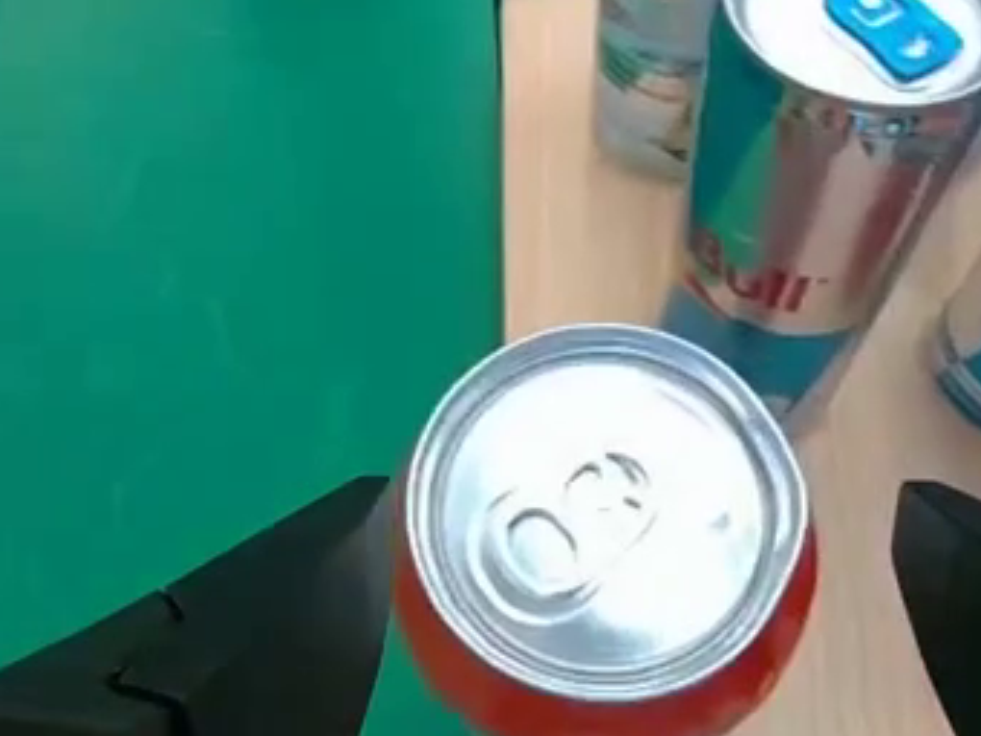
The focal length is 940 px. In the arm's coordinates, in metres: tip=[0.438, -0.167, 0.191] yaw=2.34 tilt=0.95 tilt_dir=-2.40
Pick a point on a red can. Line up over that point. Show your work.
Red can: pixel (604, 544)
Where the gripper would land: (631, 581)
Offset right in the picture ≈ -0.004 m
Offset up in the picture ≈ 0.005 m
Picture right, in the arm's axes = (cos(yaw), sin(yaw)) = (cos(2.34), sin(2.34)) = (-0.696, 0.718)
Picture up, in the arm's axes = (-sin(yaw), cos(yaw)) = (-0.718, -0.696)
Move = offset right · picture right + offset up · picture up = -0.004 · (-0.696, 0.718) + 0.005 · (-0.718, -0.696) = (-0.001, -0.006) m
Goal = tip + move = (0.438, -0.167) + (-0.001, -0.006) = (0.437, -0.173) m
Distance to move = √((-0.001)² + (-0.006)²) = 0.006 m
Lined up before the move (within 0.02 m)? 0.006 < 0.02, so yes
